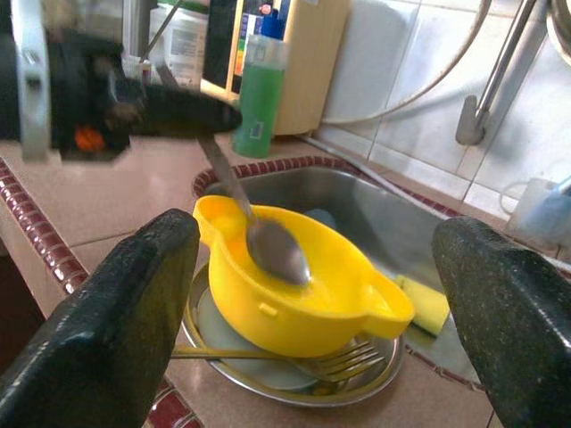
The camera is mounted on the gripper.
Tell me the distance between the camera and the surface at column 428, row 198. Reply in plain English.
Around 58.9 cm.

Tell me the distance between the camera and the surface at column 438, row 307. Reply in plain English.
Around 53.8 cm.

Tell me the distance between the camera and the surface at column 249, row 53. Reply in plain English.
Around 51.5 cm.

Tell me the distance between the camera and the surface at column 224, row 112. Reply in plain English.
Around 21.0 cm.

